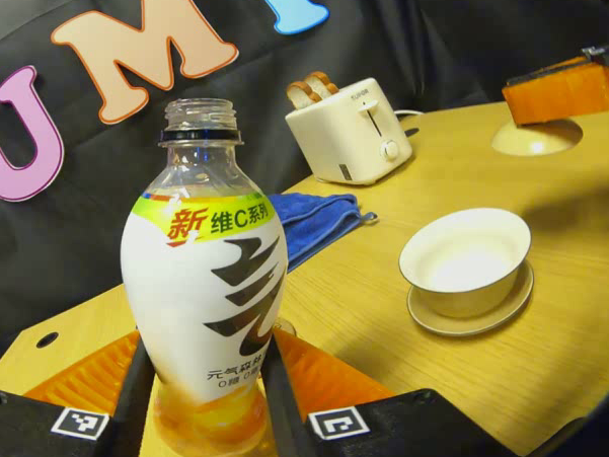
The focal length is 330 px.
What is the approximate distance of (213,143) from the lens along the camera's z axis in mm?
97

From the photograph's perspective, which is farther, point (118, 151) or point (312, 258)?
point (118, 151)

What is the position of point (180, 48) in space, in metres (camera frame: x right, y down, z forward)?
(-0.250, -0.455, 0.575)

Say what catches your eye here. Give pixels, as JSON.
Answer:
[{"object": "uncapped white-labelled plastic water bottle", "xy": [206, 279]}, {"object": "white porcelain teacup", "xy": [465, 258]}]

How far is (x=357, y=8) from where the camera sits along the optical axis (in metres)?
0.70

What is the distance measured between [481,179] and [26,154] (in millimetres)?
826

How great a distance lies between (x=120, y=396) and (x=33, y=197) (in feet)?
2.21

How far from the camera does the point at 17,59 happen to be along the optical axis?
0.41 meters

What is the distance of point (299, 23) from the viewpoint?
0.68 metres

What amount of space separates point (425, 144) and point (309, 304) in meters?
0.46

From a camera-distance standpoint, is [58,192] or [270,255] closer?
[270,255]

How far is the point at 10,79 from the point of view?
0.41 m

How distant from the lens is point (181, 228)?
0.09 meters

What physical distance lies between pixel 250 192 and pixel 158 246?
3.5 cm

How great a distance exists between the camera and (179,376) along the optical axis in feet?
0.34

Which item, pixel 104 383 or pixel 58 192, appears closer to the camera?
pixel 104 383

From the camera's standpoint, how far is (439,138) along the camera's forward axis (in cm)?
58.8

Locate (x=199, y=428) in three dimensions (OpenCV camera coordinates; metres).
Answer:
(-0.038, 0.105, 0.116)
